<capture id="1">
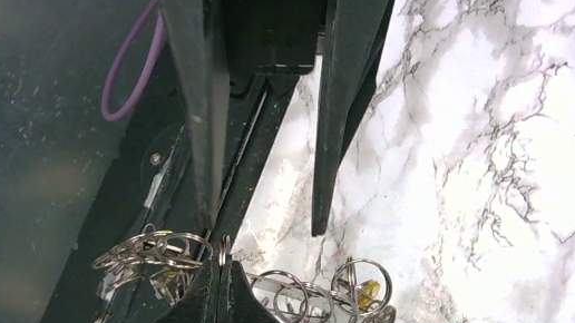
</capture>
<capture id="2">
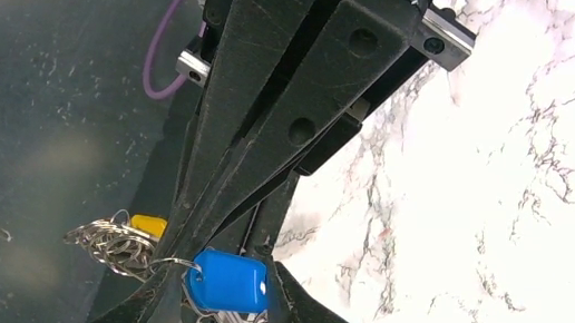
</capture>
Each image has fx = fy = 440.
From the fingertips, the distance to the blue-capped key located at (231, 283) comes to 1.9 cm.
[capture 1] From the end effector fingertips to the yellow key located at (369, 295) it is 24.1 cm.
